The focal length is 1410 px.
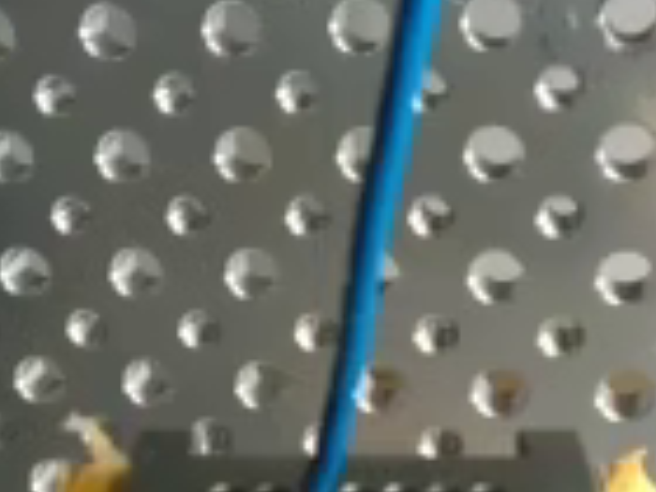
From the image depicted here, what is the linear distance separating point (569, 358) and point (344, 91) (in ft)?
0.182

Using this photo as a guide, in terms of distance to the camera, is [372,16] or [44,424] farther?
[44,424]

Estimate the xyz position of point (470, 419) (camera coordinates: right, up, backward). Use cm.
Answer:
(2.4, -2.9, -23.1)

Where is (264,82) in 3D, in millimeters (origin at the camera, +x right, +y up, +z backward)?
(-10, 25, -220)

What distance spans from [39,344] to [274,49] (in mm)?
67

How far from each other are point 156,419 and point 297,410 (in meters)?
0.025

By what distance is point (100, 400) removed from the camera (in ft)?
0.800

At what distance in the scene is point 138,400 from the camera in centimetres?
24.3

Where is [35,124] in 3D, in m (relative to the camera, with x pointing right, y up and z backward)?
(-0.047, 0.020, -0.230)

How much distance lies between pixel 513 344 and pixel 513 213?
0.072 feet

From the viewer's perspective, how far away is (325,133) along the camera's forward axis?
0.221 meters

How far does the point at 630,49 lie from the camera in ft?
0.679

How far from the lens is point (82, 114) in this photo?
22.8 cm

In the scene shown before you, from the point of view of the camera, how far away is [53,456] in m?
0.250

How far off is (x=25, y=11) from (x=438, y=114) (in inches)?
2.63

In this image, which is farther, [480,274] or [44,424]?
[44,424]

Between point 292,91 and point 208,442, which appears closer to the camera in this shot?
point 292,91

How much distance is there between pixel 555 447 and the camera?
0.126 m

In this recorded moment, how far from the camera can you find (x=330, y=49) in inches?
8.52

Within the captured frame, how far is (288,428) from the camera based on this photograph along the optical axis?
239 millimetres

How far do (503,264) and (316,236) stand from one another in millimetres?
30
